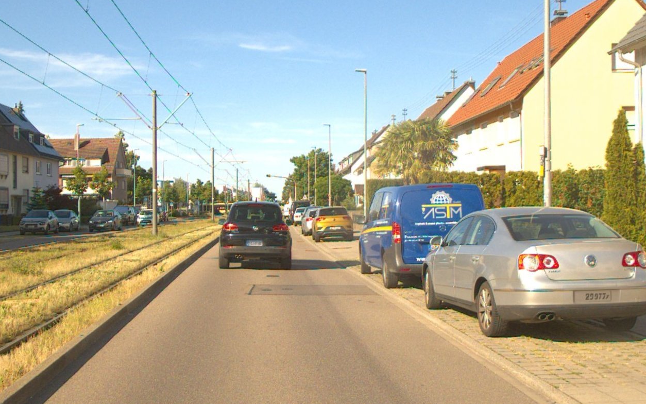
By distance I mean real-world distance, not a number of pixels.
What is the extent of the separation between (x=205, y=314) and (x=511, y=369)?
499 centimetres

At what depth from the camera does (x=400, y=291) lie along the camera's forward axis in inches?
591

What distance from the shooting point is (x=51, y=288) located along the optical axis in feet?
48.0

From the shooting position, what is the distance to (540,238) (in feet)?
30.8

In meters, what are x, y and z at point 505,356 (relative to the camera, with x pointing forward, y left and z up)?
(8.66, -1.87, -1.51)

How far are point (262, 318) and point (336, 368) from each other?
147 inches

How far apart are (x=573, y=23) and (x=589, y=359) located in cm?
3556

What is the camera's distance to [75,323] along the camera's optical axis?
10.0 metres

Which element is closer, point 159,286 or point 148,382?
point 148,382

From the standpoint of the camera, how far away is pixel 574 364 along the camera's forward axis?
8.15m

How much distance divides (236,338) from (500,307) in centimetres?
307

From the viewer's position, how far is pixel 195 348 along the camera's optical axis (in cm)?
902

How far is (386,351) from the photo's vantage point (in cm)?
897

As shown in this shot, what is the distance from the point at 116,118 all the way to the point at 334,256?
778 inches

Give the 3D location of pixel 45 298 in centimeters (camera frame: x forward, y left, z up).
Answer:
(1324, 451, -149)

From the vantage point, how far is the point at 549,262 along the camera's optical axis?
30.3 ft

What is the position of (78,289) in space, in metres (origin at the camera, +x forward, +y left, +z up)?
(14.64, 4.38, -1.49)

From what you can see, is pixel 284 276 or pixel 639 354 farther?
pixel 284 276

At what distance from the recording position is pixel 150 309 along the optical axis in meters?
12.2

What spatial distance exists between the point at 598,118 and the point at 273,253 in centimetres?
2309

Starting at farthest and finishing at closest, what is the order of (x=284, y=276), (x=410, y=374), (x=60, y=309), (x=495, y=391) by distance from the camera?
(x=284, y=276) > (x=60, y=309) > (x=410, y=374) > (x=495, y=391)

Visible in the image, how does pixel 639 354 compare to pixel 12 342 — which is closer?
pixel 639 354

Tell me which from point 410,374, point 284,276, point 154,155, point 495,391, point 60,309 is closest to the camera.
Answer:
point 495,391
